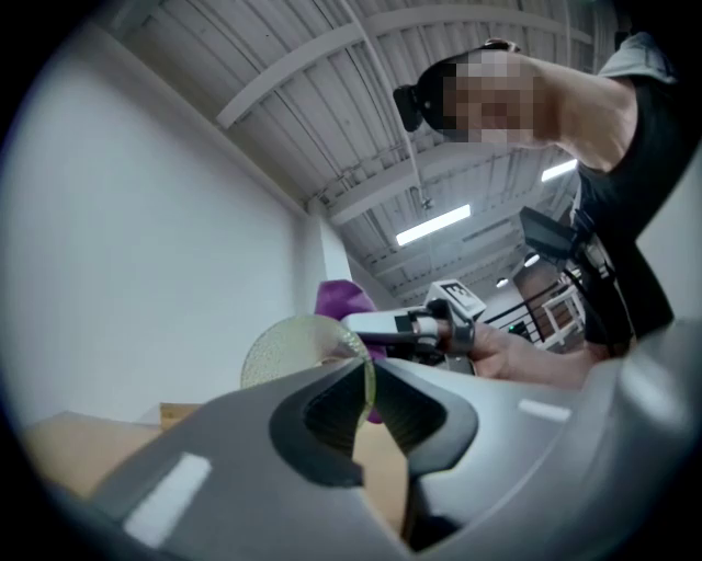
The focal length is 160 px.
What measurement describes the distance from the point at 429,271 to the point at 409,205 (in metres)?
2.19

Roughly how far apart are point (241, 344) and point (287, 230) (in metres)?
1.11

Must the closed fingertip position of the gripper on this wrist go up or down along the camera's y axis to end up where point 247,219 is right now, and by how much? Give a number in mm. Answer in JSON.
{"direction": "up", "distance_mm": 488}

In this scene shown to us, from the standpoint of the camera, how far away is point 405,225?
9.184 ft

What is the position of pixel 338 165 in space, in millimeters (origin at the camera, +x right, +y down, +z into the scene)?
(-246, -1295, 1687)

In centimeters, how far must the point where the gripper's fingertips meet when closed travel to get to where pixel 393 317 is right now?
8.4

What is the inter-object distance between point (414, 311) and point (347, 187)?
7.030ft

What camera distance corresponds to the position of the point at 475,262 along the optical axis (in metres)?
3.65

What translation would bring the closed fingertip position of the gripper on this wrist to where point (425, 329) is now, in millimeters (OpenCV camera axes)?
(66, 4, 66)

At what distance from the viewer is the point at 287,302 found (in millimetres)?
1153

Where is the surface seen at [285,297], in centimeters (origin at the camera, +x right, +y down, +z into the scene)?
(-54.5, 14.3, 115.6)

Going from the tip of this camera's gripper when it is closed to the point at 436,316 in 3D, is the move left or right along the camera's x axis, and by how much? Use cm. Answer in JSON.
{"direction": "right", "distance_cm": 8.7}

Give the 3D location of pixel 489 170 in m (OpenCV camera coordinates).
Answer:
(2.138, -1.781, 2.017)

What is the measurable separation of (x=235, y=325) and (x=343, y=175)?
1882mm

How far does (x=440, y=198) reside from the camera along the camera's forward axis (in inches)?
94.93

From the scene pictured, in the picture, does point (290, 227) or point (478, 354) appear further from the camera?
point (290, 227)

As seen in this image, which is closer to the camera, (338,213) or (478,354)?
(478,354)

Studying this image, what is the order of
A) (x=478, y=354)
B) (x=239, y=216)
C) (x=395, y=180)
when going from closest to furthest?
1. (x=478, y=354)
2. (x=239, y=216)
3. (x=395, y=180)

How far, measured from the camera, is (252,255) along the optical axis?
1.01m

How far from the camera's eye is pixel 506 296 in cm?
382.3

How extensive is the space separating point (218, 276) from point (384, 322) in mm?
967

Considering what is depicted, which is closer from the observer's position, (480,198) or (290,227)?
(290,227)

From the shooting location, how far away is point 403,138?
60.08 inches

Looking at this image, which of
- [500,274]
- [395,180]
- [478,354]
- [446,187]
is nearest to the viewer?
[478,354]

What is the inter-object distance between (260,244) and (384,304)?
9.420 ft

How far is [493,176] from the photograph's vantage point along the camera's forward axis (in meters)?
2.13

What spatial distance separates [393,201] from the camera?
2.29 meters
